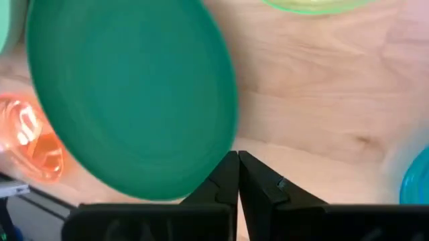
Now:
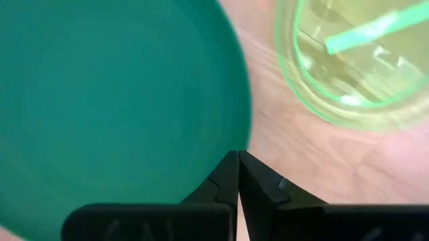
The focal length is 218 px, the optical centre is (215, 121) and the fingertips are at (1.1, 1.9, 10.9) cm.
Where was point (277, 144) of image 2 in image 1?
[280, 63]
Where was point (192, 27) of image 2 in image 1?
out of view
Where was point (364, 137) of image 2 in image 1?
[376, 12]
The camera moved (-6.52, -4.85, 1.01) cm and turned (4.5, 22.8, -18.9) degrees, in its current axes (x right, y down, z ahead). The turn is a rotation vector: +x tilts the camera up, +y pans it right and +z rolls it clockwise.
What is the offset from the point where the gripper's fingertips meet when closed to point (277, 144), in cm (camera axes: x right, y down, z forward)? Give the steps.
Match in image 1: (280, 63)
Lens distortion: small
Corrected for the turn = (280, 63) rotated by (-4.5, -22.8, 18.9) degrees = (204, 92)
Disparity in x = 204 - 277 = -73 px
Pixels from centre = 204 - 215 = -11 px
Depth = (focal length · move right - pixels from centre · move ahead) / disparity = (218 · (-6.52) - (-11) · 1.01) / (-73) = (-1421.36 - (-11.11)) / (-73) = -1410.25 / (-73) = 19.3 cm
Right of the camera = (x - centre x) · depth / focal length = (277 - 215) · 19.3 / 218 = 5.5 cm
Down from the camera = (y - centre y) · depth / focal length = (144 - 121) · 19.3 / 218 = 2.0 cm
Offset = (right, down, depth) - fingertips = (5.5, 2.0, 19.3) - (1.1, 1.9, 10.9) = (4.4, 0.1, 8.4) cm
Between the fingers? no
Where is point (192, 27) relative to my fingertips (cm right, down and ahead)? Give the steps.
Match in image 1: out of view, so can't triangulate
Depth by eye ≈ 17.7 cm
Right of the camera ≈ -1.9 cm
Down from the camera ≈ -7.8 cm
Offset = (right, down, depth) - fingertips = (-1.9, -7.8, 17.7) - (1.1, 1.9, 10.9) = (-3.0, -9.7, 6.8) cm
Between the fingers? no
